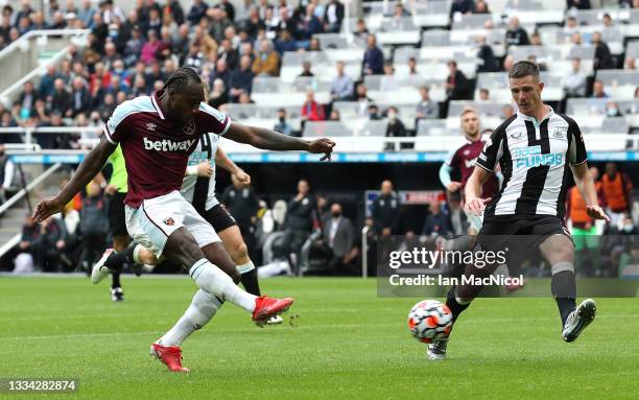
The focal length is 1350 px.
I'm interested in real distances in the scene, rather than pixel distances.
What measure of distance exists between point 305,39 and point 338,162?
5447 millimetres

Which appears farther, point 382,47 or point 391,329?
point 382,47

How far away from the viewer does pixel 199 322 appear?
31.5 feet

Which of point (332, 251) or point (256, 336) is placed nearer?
point (256, 336)

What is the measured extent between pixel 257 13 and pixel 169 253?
939 inches

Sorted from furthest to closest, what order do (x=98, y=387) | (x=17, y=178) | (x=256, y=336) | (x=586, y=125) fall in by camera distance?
(x=17, y=178)
(x=586, y=125)
(x=256, y=336)
(x=98, y=387)

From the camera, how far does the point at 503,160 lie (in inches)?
403

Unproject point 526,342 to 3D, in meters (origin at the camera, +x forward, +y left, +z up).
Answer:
(11.64, -1.79, -1.23)

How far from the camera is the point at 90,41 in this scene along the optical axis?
34.4 m

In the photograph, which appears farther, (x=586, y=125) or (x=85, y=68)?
(x=85, y=68)

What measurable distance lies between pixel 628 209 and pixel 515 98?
15.3m

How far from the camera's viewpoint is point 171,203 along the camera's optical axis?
964cm

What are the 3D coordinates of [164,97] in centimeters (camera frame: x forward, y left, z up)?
(955, 110, 73)

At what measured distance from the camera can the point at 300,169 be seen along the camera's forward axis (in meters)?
28.5

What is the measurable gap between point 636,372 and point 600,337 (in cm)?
287

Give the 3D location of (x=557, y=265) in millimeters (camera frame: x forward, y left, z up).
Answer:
(9664, -1705, -472)

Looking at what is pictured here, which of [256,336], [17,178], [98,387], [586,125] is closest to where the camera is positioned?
[98,387]

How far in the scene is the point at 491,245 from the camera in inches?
393

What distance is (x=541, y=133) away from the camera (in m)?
9.98

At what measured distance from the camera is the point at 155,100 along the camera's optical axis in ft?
31.6

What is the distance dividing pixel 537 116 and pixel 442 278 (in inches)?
98.3

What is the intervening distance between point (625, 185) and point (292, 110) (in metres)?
7.50

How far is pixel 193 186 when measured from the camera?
46.5ft
